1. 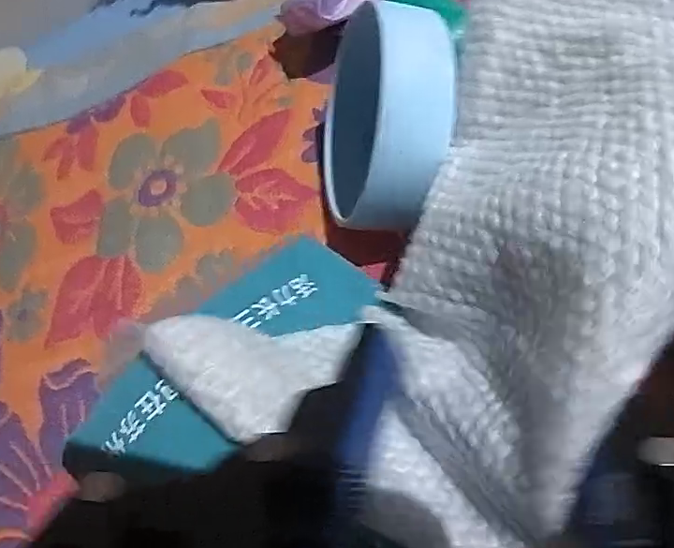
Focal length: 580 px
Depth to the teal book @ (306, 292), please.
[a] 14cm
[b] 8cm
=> a
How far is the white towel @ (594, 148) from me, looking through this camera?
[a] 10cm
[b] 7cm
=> a
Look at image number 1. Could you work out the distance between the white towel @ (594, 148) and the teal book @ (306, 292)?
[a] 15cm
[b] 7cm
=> b
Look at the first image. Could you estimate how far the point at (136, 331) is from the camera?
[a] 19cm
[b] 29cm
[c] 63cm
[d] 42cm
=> a
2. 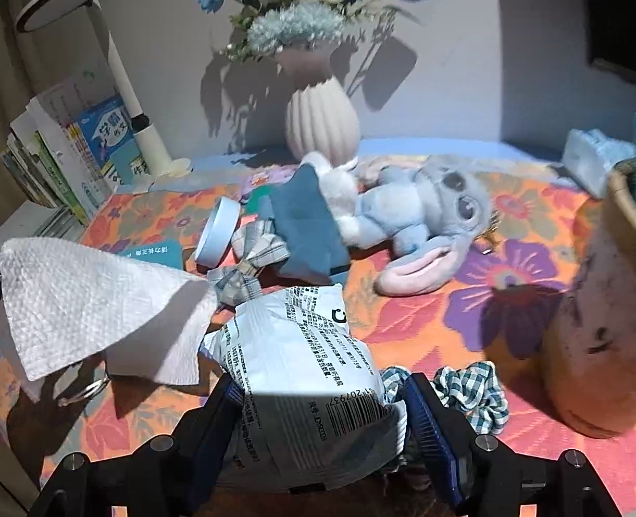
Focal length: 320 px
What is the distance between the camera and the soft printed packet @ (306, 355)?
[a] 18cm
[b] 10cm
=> b
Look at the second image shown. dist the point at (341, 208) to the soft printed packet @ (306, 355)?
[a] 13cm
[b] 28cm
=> a
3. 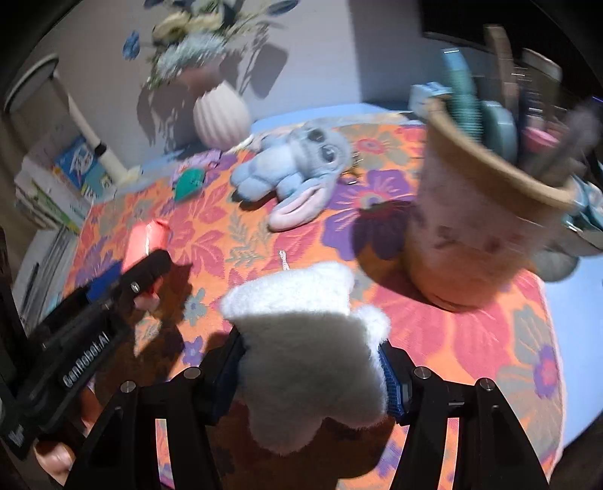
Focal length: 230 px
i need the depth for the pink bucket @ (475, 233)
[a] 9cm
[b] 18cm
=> a
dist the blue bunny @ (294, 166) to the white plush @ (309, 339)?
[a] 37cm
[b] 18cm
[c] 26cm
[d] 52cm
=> b
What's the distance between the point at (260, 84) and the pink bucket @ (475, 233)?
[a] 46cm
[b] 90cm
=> a
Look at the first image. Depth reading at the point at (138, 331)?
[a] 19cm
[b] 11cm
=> a
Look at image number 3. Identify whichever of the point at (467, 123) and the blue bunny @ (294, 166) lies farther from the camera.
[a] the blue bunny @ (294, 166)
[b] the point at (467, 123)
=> a
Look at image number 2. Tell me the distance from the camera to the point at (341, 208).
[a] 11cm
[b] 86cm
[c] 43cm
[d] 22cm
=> d
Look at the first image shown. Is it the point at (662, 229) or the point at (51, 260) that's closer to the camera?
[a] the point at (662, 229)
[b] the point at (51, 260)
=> a
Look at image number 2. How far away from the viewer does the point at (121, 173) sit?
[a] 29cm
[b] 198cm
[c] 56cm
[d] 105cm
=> c
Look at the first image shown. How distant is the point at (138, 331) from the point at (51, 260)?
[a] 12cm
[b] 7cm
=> b
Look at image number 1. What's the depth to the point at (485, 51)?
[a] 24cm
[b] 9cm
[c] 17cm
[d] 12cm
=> d
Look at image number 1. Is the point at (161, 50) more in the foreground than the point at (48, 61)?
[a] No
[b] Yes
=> b
